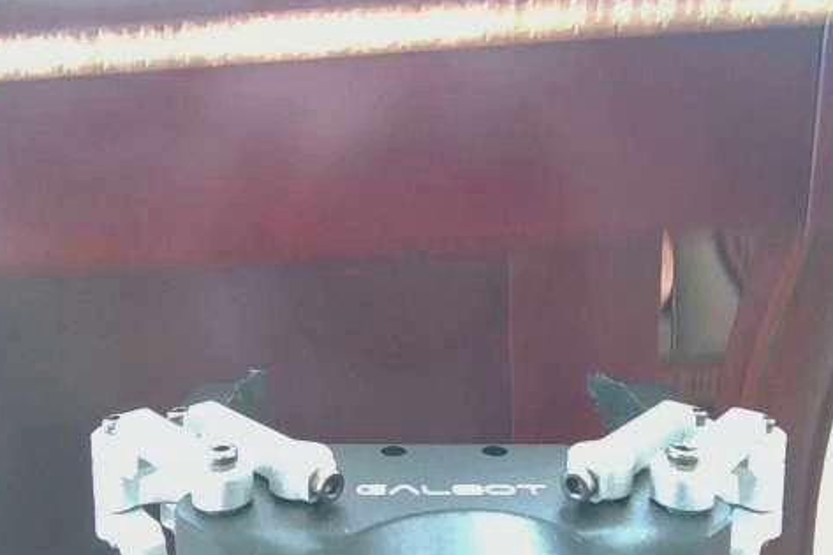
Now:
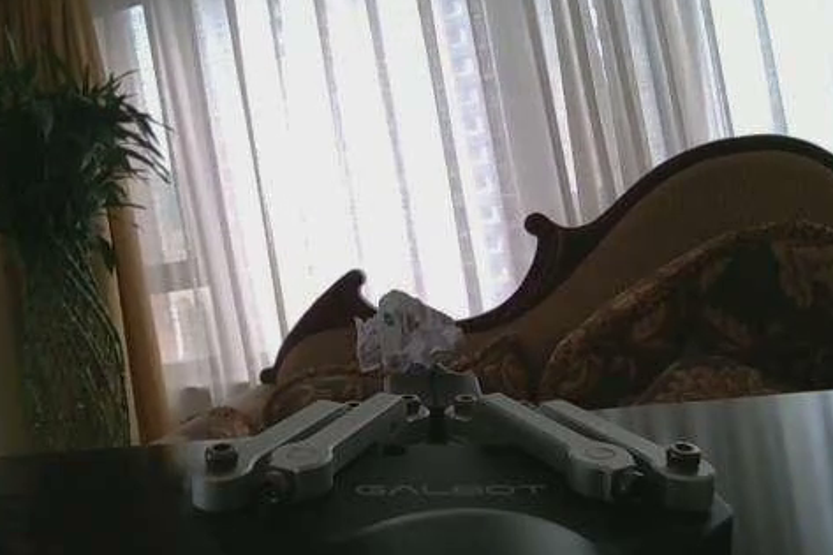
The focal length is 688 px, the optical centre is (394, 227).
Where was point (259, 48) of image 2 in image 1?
out of view
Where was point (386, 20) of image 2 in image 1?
out of view
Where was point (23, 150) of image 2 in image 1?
out of view
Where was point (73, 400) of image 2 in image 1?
out of view
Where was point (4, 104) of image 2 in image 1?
out of view
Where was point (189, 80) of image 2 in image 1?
out of view
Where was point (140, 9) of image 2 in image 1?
out of view
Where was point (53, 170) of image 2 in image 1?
out of view
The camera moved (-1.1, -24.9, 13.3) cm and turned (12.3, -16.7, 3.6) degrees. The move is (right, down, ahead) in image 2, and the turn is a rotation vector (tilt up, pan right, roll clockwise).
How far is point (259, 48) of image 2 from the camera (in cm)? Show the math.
In image 1: out of view, so can't triangulate
Estimated depth ~ 264.5 cm
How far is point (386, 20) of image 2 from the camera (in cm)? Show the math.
In image 1: out of view, so can't triangulate
Estimated depth ~ 250.9 cm
